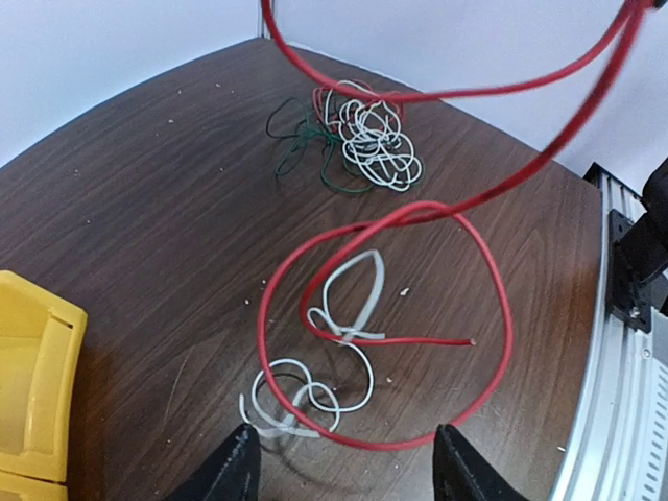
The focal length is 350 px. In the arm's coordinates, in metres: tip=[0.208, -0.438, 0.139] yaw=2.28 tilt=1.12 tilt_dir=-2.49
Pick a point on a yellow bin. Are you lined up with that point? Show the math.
Yellow bin: pixel (43, 328)
Going straight down, the gripper lands at: (321, 475)
Offset right in the image ~ -0.197 m
Offset up in the image ~ 0.057 m
Image right, in the arm's axes = (cos(yaw), sin(yaw)) = (cos(2.28), sin(2.28)) = (-0.651, 0.759)
Image up, in the arm's axes = (-sin(yaw), cos(yaw)) = (-0.759, -0.651)
Move = offset right * image right + offset up * image up = -0.197 * (-0.651, 0.759) + 0.057 * (-0.759, -0.651) = (0.085, -0.187) m
Target = tip + move = (0.208, -0.438) + (0.085, -0.187) = (0.293, -0.625) m
Length of the move = sqrt(0.085**2 + (-0.187)**2) = 0.205 m
Lined up (within 0.02 m)? 0.205 >= 0.02, so no
